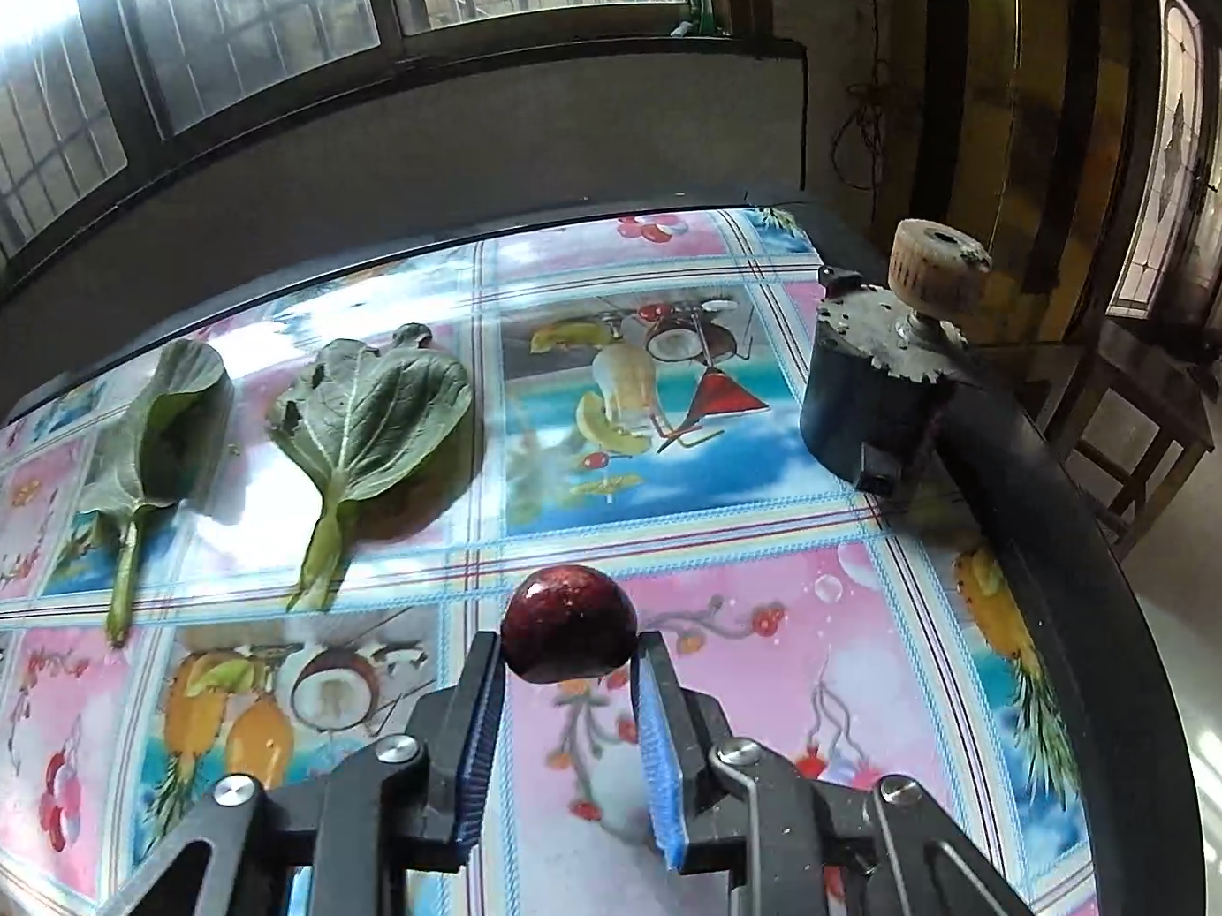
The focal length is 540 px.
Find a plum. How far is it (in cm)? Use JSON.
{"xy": [572, 623], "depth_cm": 11.3}
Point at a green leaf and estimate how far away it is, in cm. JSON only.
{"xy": [360, 415], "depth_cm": 22.4}
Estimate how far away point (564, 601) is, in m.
0.11
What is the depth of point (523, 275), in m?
0.27
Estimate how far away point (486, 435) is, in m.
0.22
